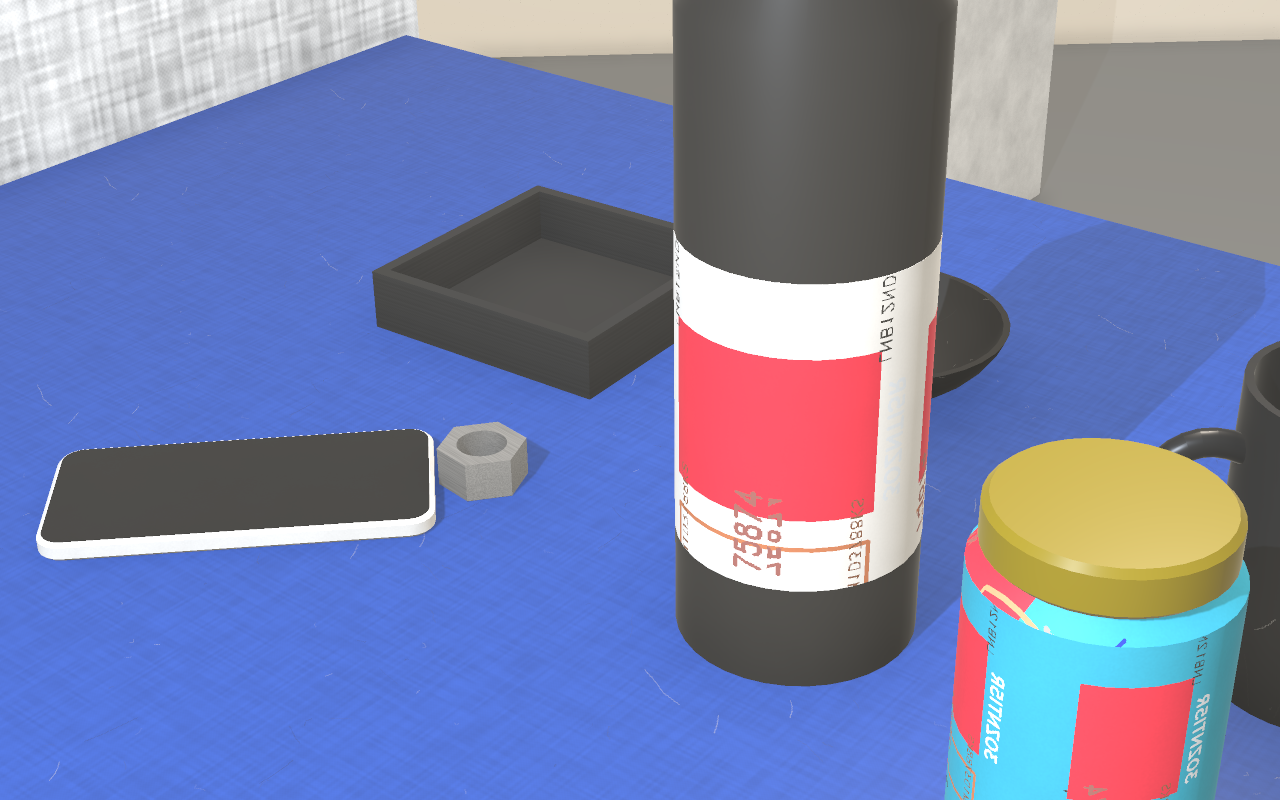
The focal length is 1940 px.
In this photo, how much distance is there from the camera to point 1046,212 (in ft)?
3.38

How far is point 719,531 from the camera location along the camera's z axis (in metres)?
0.66

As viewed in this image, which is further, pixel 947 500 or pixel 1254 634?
pixel 947 500

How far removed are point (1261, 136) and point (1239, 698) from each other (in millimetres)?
2708

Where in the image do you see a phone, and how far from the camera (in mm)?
(239, 494), 777 mm

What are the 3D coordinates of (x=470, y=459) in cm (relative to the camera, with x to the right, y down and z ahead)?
(-6.8, 2.4, 78.2)

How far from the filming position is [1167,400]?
0.85m

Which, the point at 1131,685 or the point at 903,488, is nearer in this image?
the point at 1131,685

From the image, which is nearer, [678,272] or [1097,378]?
[678,272]

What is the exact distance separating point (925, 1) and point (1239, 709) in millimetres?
268

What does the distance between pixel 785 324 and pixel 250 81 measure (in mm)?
682

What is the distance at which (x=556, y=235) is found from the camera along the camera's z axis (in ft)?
3.27

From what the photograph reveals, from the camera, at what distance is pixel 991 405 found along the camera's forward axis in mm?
850

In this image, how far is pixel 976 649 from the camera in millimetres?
508

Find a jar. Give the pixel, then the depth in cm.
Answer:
[1097, 627], 48.1 cm

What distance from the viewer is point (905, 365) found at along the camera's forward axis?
0.63 meters

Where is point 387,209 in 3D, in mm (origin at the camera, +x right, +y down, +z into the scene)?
(-136, -102, 1046)

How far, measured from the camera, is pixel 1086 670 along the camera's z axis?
0.48m

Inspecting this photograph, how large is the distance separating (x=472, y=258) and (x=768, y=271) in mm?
379
